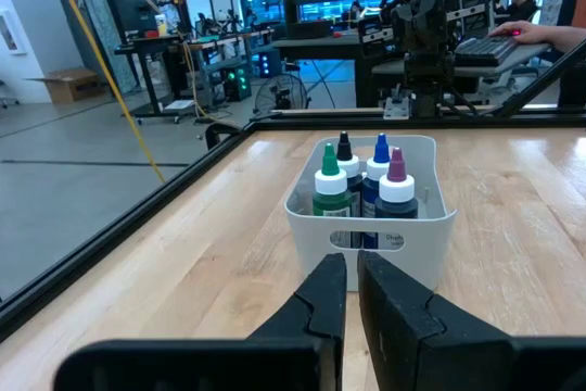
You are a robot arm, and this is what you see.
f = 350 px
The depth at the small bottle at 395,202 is 28.2 cm.
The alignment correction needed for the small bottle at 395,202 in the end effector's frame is 5.4 cm right and 4.3 cm down.
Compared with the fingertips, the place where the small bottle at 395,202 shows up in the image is higher.
